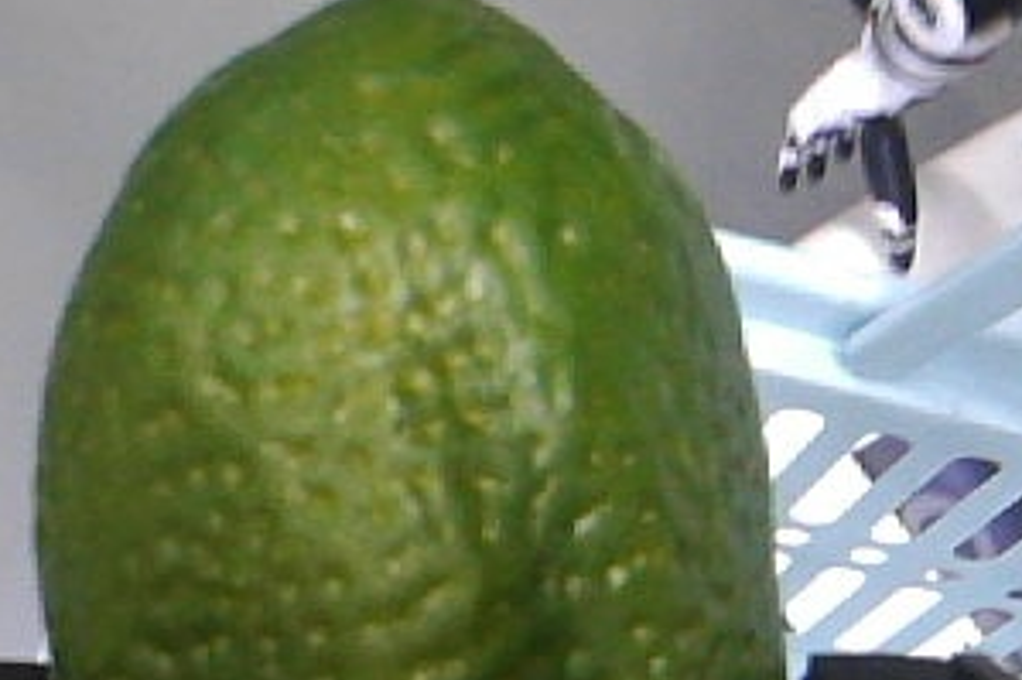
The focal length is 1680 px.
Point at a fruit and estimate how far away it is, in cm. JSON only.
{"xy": [408, 586], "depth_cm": 10.2}
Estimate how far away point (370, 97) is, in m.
0.113
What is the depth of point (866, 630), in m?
0.416
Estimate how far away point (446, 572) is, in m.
0.102
